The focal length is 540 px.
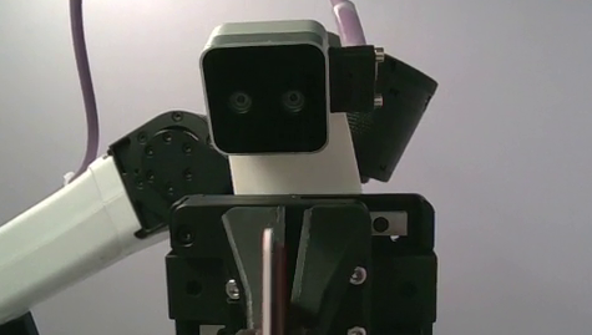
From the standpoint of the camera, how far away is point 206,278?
197 mm

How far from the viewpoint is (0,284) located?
0.334 meters

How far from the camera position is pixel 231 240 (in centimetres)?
16.4

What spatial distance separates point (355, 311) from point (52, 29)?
60.9 centimetres

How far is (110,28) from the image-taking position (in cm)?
65.9

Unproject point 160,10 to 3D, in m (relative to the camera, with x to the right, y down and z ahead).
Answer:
(-0.171, -0.197, 0.664)

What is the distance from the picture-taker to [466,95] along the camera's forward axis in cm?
70.3

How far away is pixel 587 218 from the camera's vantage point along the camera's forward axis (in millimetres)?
726

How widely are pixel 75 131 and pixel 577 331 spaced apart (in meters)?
0.711

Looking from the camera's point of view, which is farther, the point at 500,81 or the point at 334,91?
the point at 500,81

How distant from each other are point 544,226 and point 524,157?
9.6 centimetres

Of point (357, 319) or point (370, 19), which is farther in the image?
point (370, 19)

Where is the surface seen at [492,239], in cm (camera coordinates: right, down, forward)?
(25.9, 9.5, 71.4)

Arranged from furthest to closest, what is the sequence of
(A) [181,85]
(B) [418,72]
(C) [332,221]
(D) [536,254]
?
(D) [536,254]
(A) [181,85]
(B) [418,72]
(C) [332,221]

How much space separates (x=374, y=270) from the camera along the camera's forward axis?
20.4 centimetres

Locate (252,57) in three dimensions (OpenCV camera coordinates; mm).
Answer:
(-14, -35, 172)

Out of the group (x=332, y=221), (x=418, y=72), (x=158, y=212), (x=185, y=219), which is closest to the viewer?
(x=332, y=221)

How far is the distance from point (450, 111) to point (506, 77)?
0.087 m

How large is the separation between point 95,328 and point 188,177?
0.471 metres

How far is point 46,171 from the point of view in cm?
65.5

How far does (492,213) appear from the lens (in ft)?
2.338

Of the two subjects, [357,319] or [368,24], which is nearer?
[357,319]

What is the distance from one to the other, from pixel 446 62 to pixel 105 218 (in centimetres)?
52.3
